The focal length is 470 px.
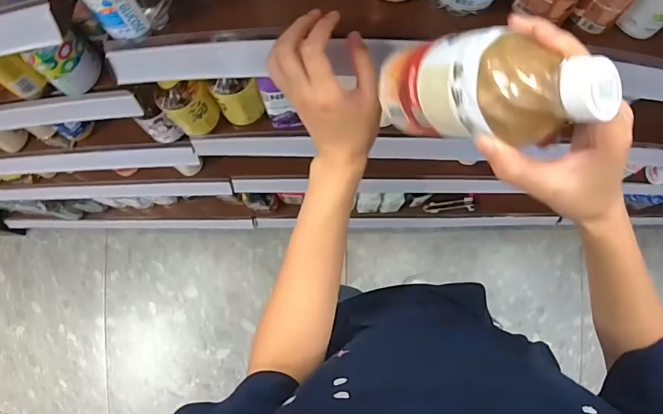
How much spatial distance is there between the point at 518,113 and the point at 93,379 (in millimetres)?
1796

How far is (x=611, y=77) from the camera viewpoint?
179 mm

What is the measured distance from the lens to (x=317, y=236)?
411mm

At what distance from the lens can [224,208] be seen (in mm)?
1351

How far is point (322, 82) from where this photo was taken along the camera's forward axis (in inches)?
13.85

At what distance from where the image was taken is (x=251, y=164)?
103.5 centimetres

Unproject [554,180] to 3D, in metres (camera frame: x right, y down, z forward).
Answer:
(0.126, -0.015, 0.242)

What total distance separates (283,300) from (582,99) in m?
0.305

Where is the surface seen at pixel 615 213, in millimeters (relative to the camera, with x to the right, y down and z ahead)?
(182, 4, 260)

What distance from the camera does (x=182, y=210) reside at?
1.453m

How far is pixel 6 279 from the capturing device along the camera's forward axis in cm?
159.5

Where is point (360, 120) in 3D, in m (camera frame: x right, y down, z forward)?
(0.024, -0.072, 0.383)

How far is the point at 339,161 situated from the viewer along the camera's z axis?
1.298 ft

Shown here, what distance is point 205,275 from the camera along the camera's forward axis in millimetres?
1541
